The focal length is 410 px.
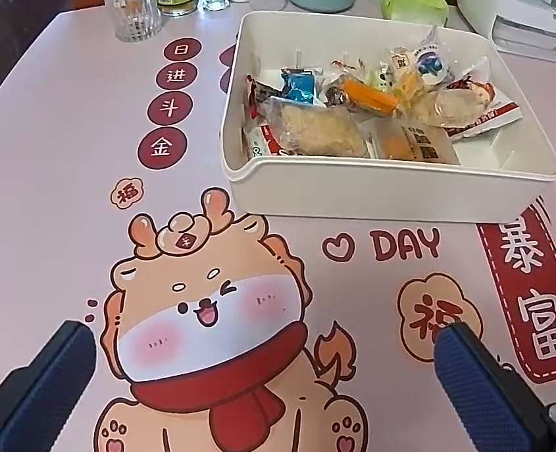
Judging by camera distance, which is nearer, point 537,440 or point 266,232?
point 537,440

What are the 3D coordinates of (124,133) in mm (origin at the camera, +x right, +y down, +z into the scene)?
(-178, -107, 439)

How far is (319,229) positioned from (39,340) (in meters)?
0.274

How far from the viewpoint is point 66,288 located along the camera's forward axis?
330 mm

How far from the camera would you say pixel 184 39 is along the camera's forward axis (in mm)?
554

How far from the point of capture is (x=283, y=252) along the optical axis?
358 millimetres

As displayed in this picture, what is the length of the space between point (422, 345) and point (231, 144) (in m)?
0.238

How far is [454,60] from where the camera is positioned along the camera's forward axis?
1.528 feet

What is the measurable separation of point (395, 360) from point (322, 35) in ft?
1.227

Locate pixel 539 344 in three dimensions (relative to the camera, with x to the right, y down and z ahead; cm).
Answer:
(24.4, 11.1, 30.8)

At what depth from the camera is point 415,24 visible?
0.433m

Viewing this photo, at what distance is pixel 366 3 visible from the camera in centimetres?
63.5

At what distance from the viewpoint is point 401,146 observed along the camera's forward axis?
1.224ft

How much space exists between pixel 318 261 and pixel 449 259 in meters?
0.127

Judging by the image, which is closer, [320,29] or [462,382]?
[462,382]

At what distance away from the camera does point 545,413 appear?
66 mm

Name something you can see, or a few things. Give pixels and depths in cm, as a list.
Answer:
- snacks (370, 101): 36.4 cm
- bin (388, 196): 33.7 cm

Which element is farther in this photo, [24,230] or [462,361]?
[24,230]
